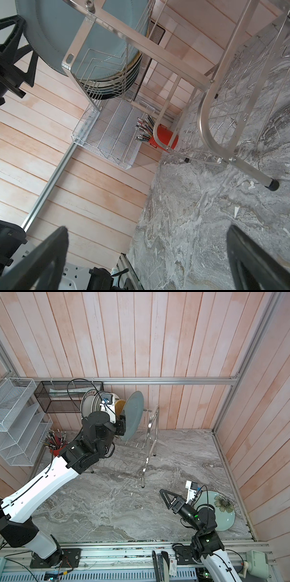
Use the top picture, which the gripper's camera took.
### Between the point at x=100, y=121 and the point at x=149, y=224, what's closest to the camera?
point at x=149, y=224

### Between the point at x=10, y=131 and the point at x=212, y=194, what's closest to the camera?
point at x=212, y=194

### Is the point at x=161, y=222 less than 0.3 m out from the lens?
no

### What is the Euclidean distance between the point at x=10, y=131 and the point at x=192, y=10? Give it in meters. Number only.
0.907

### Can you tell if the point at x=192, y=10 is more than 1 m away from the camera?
no

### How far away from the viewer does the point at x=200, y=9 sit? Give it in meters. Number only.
0.505

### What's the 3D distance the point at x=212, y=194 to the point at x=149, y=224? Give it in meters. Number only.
0.339

